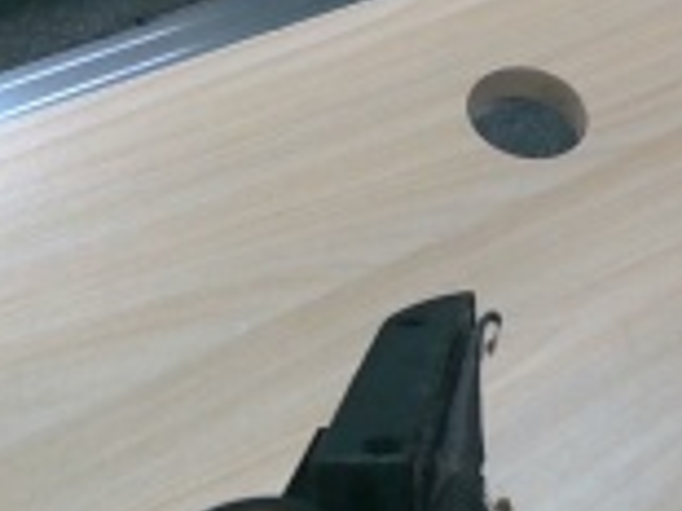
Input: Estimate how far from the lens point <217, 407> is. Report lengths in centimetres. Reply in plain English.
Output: The estimated depth of point <217, 407> from the camera is 31.4 centimetres.
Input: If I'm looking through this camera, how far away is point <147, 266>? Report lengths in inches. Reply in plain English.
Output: From the lens, point <147, 266> is about 13.6 inches away.
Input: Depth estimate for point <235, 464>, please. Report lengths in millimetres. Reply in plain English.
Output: In this image, the depth of point <235, 464> is roughly 303 millimetres.
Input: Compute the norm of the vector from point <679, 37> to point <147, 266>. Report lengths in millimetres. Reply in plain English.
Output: As the crow flies, point <679, 37> to point <147, 266> is 247 millimetres.
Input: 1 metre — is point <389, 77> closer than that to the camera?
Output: Yes.
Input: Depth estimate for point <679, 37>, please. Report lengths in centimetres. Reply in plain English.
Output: The camera sees point <679, 37> at a depth of 41.4 centimetres.
